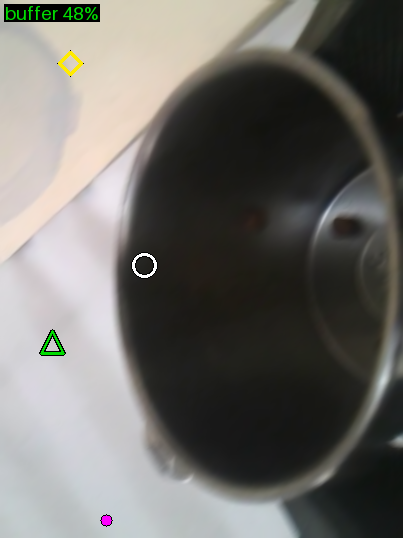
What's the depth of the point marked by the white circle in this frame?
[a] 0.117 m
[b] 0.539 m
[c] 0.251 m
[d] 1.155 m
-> [a]
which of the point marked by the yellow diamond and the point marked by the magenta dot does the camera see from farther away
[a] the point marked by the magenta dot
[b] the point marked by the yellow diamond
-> [a]
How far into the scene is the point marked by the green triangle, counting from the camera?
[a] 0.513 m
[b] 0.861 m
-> [a]
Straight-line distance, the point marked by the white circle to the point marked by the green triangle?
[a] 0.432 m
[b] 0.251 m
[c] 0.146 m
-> [a]
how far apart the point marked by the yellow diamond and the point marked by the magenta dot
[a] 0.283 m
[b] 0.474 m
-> [b]
